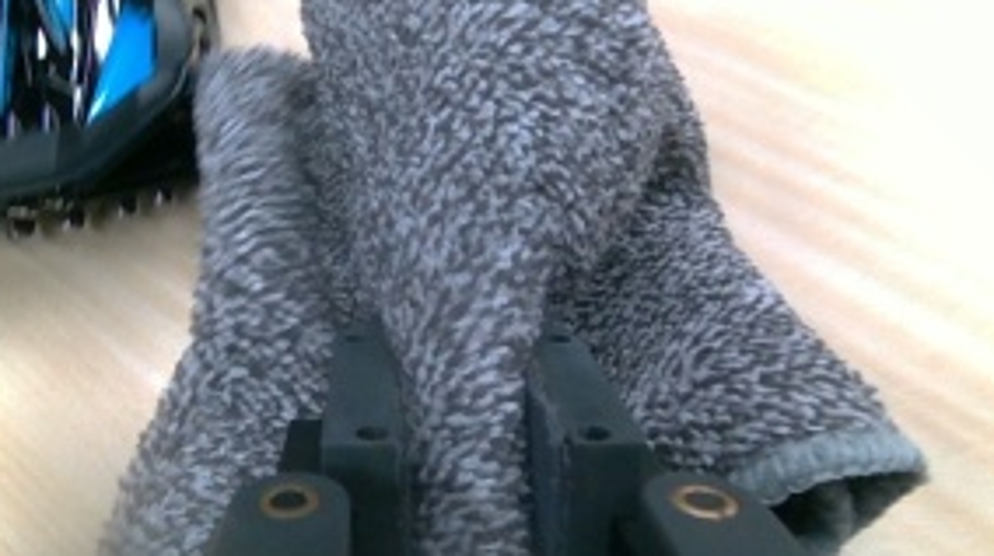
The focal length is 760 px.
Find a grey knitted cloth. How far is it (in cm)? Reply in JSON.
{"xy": [456, 169], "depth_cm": 7.9}
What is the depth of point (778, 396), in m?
0.078
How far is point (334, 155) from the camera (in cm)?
9.7
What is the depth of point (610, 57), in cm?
8.3
